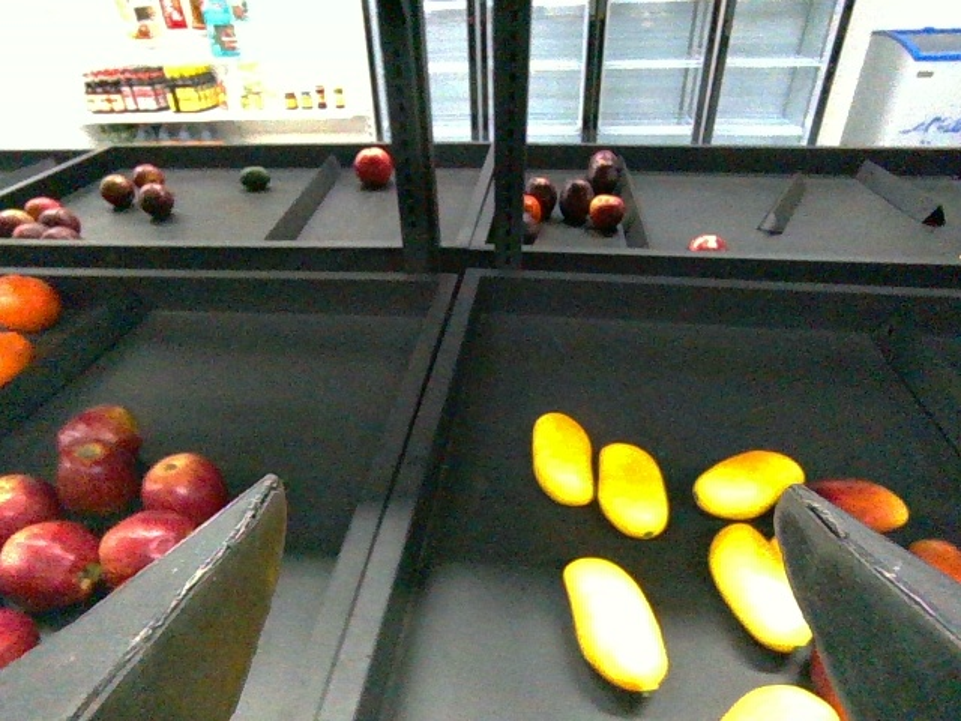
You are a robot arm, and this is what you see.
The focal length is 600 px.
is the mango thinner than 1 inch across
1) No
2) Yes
1) No
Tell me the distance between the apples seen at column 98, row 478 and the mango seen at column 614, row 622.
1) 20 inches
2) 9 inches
1) 20 inches
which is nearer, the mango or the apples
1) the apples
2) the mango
2) the mango
